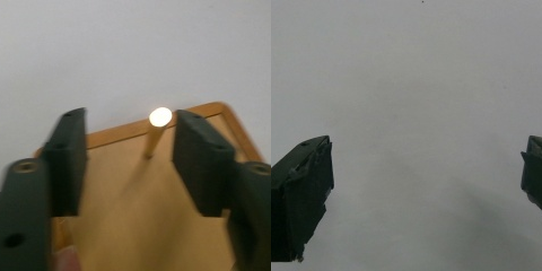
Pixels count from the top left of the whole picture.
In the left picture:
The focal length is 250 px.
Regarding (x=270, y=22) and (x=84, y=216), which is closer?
(x=84, y=216)

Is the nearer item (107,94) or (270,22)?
(107,94)

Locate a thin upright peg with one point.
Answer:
(155,134)

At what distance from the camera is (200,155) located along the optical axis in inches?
3.37

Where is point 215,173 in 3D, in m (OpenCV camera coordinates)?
(0.025, 0.012, 0.079)

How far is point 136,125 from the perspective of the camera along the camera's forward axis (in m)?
0.142

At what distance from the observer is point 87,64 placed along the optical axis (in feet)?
0.597

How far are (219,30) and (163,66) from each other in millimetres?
69

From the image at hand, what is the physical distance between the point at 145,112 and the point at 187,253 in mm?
91

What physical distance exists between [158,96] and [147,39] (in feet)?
0.184

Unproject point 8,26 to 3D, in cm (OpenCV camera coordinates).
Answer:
(-10.2, -8.7, 18.7)

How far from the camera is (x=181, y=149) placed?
101mm

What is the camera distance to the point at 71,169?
0.256 feet

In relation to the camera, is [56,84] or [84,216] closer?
[84,216]

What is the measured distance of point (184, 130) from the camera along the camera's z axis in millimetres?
98

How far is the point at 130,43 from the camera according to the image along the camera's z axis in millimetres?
198

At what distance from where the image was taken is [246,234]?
0.070 metres

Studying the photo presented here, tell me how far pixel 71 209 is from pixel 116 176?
50 mm
